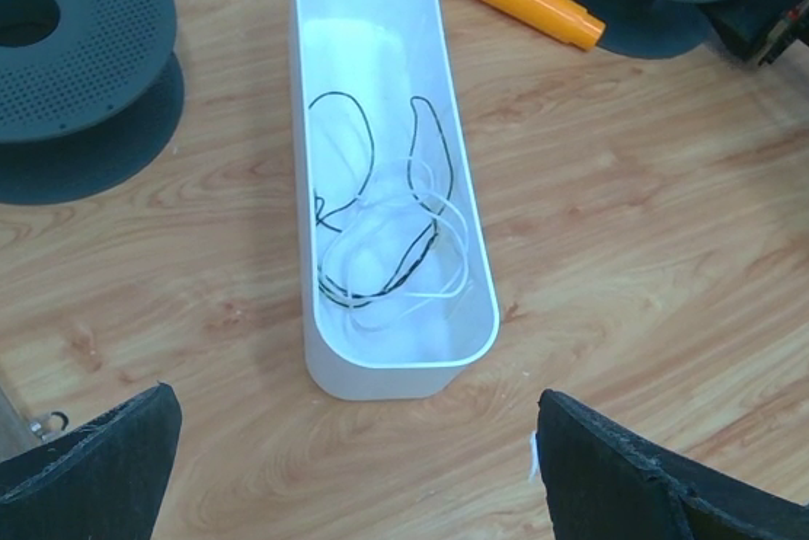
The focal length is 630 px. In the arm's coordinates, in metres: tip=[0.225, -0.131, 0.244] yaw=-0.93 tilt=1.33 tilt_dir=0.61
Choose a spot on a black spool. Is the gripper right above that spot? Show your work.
Black spool: at (16, 69)
Spot straight below the gripper: (295, 532)
Error right in the picture ≈ -0.186 m
Error up in the picture ≈ 0.251 m
Picture right, in the arm's axes = (cos(yaw), sin(yaw)) = (cos(-0.93), sin(-0.93)) = (0.598, -0.802)
Picture up, in the arm's axes = (-sin(yaw), cos(yaw)) = (0.802, 0.598)
Move = error right × picture right + error up × picture up = -0.186 × (0.598, -0.802) + 0.251 × (0.802, 0.598) = (0.090, 0.299) m
New position = tip + move = (0.225, -0.131) + (0.090, 0.299) = (0.315, 0.168) m
Length of the move = √(0.090² + 0.299²) = 0.312 m
Lined up (within 0.02 m)? 0.312 ≥ 0.02, so no
